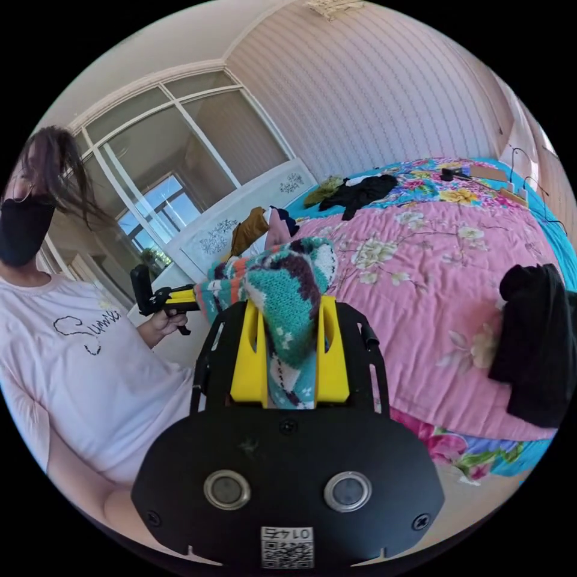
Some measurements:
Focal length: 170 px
Estimate the real-world distance between point (240, 180) and point (339, 344). Use m. Round it. Just the number. Answer: 2.1
Please report the distance between the lens and point (437, 277). Use m. Round it. Just the number. Answer: 0.3
How far does point (183, 345) lie from the point of view of this shot in m? Round it. Just the number. Answer: 1.5
In this photo, does point (302, 172) lie less than 3 m from the point the shot was taken from? Answer: yes
dist point (302, 172) to point (386, 173) in m? Round it. Just the number. Answer: 1.1
Q: distance between point (296, 141) and point (437, 277) in m? Round it. Just the number. Answer: 2.3
how far away is point (240, 180) from the camera in this shot
Use m. Round it. Just the number. Answer: 1.6
Estimate how far from the lens point (386, 173) is. Use m. Round it. Just the number. Answer: 1.1
